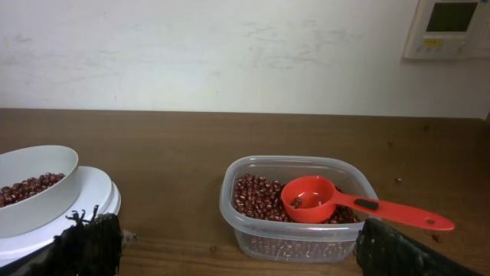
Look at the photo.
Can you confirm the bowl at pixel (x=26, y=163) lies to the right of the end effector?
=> No.
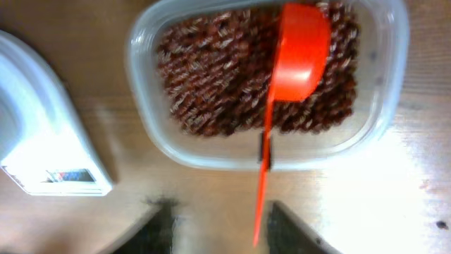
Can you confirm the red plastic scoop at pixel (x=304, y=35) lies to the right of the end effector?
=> Yes.
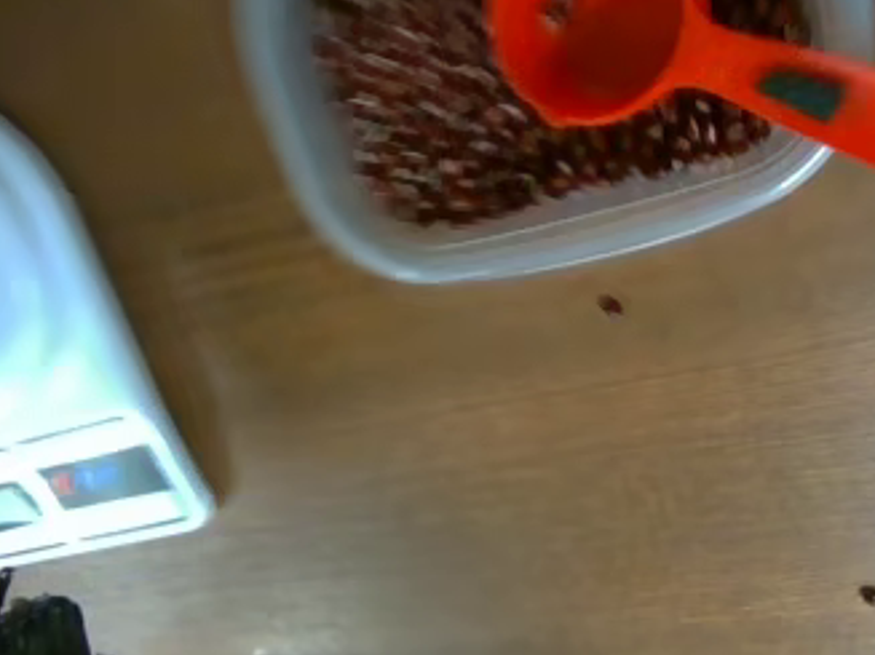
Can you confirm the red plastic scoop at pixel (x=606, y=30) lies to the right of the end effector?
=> Yes.
